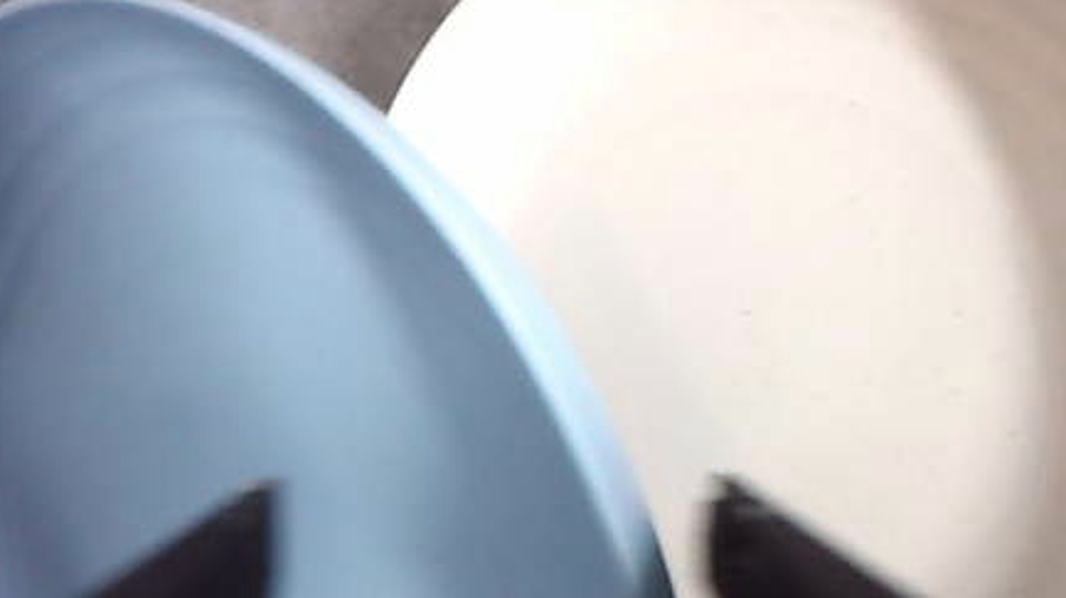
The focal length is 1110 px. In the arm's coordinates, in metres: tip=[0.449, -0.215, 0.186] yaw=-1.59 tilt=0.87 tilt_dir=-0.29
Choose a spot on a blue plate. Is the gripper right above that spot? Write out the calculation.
Blue plate: at (156, 274)
Spot straight below the gripper: (449, 553)
Gap right in the picture ≈ -0.043 m
Gap up in the picture ≈ 0.049 m
Picture right, in the arm's axes = (cos(yaw), sin(yaw)) = (cos(-1.59), sin(-1.59)) = (-0.019, -1.000)
Picture up, in the arm's axes = (-sin(yaw), cos(yaw)) = (1.000, -0.019)
Move = gap right · picture right + gap up · picture up = -0.043 · (-0.019, -1.000) + 0.049 · (1.000, -0.019) = (0.050, 0.042) m
Target = tip + move = (0.449, -0.215) + (0.050, 0.042) = (0.499, -0.173) m
Length of the move = √(0.050² + 0.042²) = 0.065 m
Lined up (within 0.02 m)? 0.065 ≥ 0.02, so no
